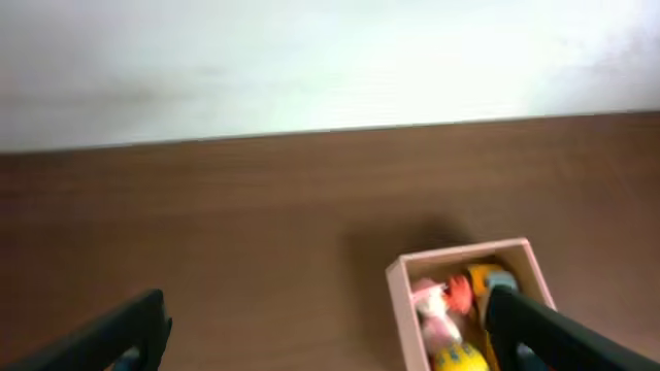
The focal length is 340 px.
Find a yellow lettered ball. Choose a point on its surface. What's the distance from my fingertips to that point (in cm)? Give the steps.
Where the fingertips would meet: at (327, 304), depth ≈ 9.5 cm
Yellow lettered ball: at (459, 357), depth ≈ 41.5 cm
Forward = object depth - fingertip depth = 41.5 - 9.5 = 32.0 cm
Right of the fingertips ≈ 16.1 cm
Down from the fingertips ≈ 18.0 cm
Straight-line distance = sqrt(forward^2 + right^2 + down^2) = sqrt(32.0^2 + 16.1^2 + 18.0^2) = 40.1 cm
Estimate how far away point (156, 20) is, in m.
0.421
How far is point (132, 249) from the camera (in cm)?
55.3
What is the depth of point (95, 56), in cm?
45.8
